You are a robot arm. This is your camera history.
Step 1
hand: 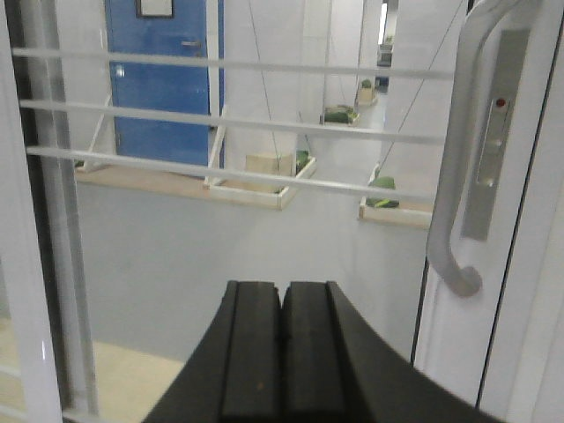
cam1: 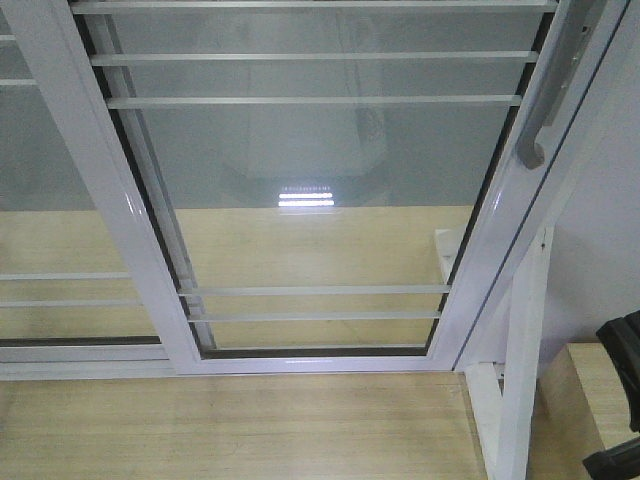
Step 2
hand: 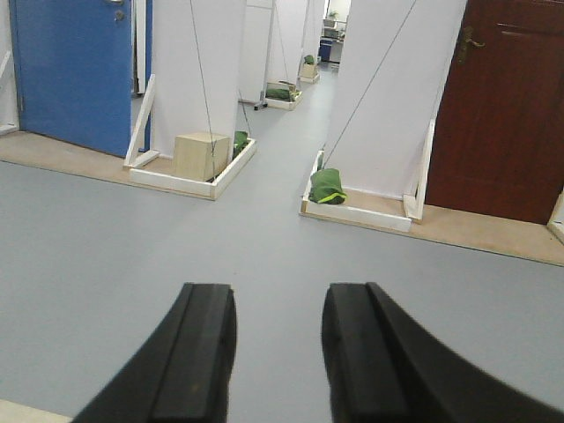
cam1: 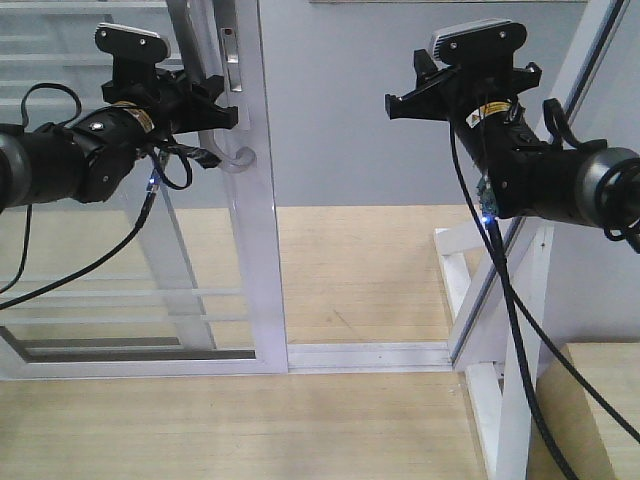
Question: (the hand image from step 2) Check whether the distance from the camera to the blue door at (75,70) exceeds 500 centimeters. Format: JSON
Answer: {"answer": false}

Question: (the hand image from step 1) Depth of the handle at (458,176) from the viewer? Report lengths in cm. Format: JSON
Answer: {"answer_cm": 42.0}

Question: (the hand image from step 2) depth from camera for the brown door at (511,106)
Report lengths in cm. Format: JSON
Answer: {"answer_cm": 272.6}

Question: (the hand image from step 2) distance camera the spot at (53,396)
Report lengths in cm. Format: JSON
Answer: {"answer_cm": 121.8}

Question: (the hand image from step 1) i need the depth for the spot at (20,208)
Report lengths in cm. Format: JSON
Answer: {"answer_cm": 69.0}

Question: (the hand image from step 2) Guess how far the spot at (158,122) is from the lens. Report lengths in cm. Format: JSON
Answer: {"answer_cm": 309.4}

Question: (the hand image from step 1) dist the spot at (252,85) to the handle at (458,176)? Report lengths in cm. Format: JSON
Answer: {"answer_cm": 25.4}

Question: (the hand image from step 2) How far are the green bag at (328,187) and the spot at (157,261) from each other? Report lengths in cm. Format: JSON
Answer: {"answer_cm": 111.0}

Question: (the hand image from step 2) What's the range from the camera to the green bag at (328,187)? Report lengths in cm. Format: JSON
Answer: {"answer_cm": 257.1}

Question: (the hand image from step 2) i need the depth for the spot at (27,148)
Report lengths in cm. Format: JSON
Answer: {"answer_cm": 303.9}

